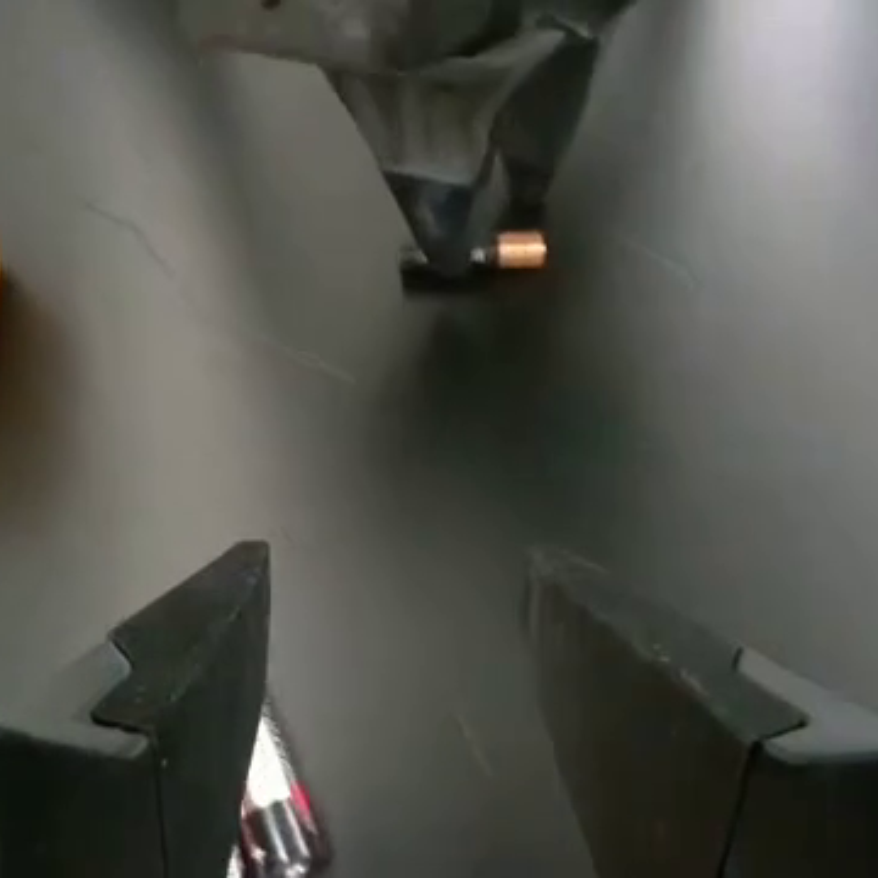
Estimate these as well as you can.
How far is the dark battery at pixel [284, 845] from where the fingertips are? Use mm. Distance from the claw tips to the dark battery at pixel [284, 845] is estimated at 102 mm.
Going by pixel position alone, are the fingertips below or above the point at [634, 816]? The fingertips appear above the point at [634, 816] in the image.
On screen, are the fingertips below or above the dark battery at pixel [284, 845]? The fingertips appear above the dark battery at pixel [284, 845] in the picture.
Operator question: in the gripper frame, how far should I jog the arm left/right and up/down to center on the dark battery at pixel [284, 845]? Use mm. To line the gripper up with the dark battery at pixel [284, 845] in its own frame, it should move 20 mm left and 91 mm down.
